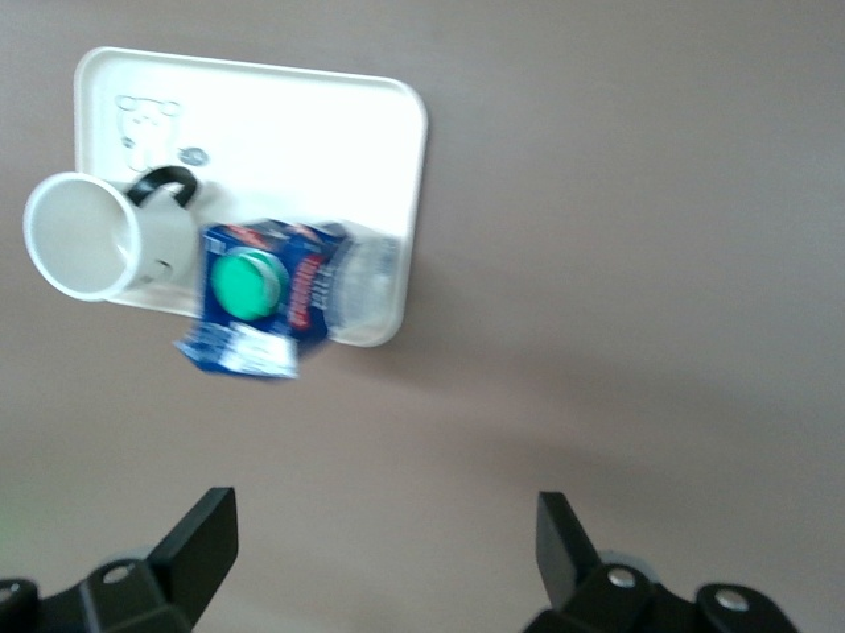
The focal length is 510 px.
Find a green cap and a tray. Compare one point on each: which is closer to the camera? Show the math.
Green cap: pixel (247, 280), depth ≈ 24.3 cm
Tray: pixel (283, 144), depth ≈ 43.0 cm
Depths: 24.3 < 43.0
Closer: green cap
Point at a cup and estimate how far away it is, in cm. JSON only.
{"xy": [101, 243], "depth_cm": 42.5}
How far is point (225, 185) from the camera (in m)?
0.445
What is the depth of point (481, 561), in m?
0.487
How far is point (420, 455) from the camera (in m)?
0.473
